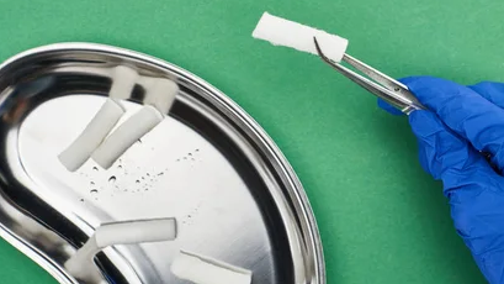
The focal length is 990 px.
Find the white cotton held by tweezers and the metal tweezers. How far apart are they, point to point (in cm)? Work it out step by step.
White cotton held by tweezers: at (300, 36), depth ≈ 40.8 cm
Metal tweezers: at (375, 82), depth ≈ 40.7 cm
Difference in the image plane ≈ 3.6 cm
Depth difference = 40.8 - 40.7 = 0.1 cm
Distance = √(difference in the image plane² + depth difference²) = √(3.6² + 0.1²) = 3.6 cm
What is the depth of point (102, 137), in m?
0.430
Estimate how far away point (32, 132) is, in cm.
43.6
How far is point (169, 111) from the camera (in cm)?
43.6
